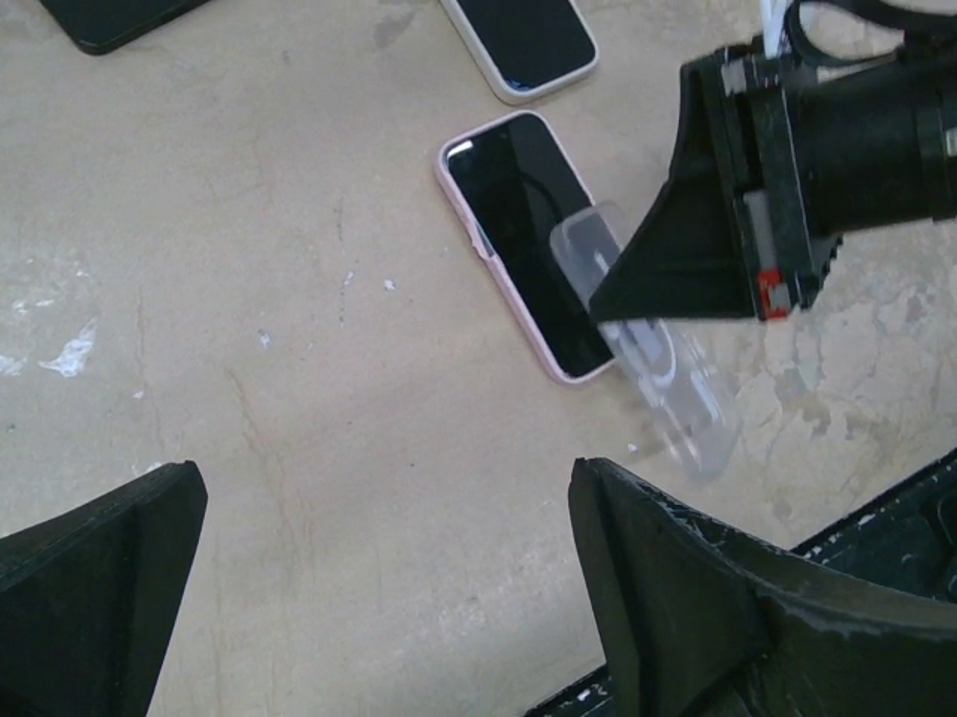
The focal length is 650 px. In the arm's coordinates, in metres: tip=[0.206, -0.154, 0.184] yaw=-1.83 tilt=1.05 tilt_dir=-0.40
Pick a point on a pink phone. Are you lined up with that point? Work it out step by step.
Pink phone: pixel (507, 175)
Where the gripper would land if lowered vertically: (314, 484)
Gap right in the image ≈ 0.098 m
Gap up in the image ≈ 0.171 m
Image right, in the arm's axes = (cos(yaw), sin(yaw)) = (cos(-1.83), sin(-1.83)) = (-0.256, -0.967)
Image up, in the arm's axes = (-sin(yaw), cos(yaw)) = (0.967, -0.256)
Move = gap right * image right + gap up * image up = 0.098 * (-0.256, -0.967) + 0.171 * (0.967, -0.256) = (0.140, -0.139) m
Target = tip + move = (0.206, -0.154) + (0.140, -0.139) = (0.346, -0.293) m
Length of the move = sqrt(0.140^2 + (-0.139)^2) = 0.197 m
Lined up (within 0.02 m)? 0.197 >= 0.02, so no
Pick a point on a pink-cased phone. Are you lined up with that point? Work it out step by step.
Pink-cased phone: pixel (485, 253)
Where the gripper would land if lowered vertically: (314, 484)
Gap right in the image ≈ 0.086 m
Gap up in the image ≈ 0.125 m
Image right, in the arm's axes = (cos(yaw), sin(yaw)) = (cos(-1.83), sin(-1.83)) = (-0.256, -0.967)
Image up, in the arm's axes = (-sin(yaw), cos(yaw)) = (0.967, -0.256)
Move = gap right * image right + gap up * image up = 0.086 * (-0.256, -0.967) + 0.125 * (0.967, -0.256) = (0.099, -0.115) m
Target = tip + move = (0.206, -0.154) + (0.099, -0.115) = (0.305, -0.269) m
Length of the move = sqrt(0.099^2 + (-0.115)^2) = 0.152 m
Lined up (within 0.02 m)? 0.152 >= 0.02, so no
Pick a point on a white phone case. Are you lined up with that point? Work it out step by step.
White phone case: pixel (512, 96)
Where the gripper would land if lowered vertically: (314, 484)
Gap right in the image ≈ 0.102 m
Gap up in the image ≈ 0.223 m
Image right, in the arm's axes = (cos(yaw), sin(yaw)) = (cos(-1.83), sin(-1.83)) = (-0.256, -0.967)
Image up, in the arm's axes = (-sin(yaw), cos(yaw)) = (0.967, -0.256)
Move = gap right * image right + gap up * image up = 0.102 * (-0.256, -0.967) + 0.223 * (0.967, -0.256) = (0.190, -0.156) m
Target = tip + move = (0.206, -0.154) + (0.190, -0.156) = (0.396, -0.310) m
Length of the move = sqrt(0.190^2 + (-0.156)^2) = 0.246 m
Lined up (within 0.02 m)? 0.246 >= 0.02, so no
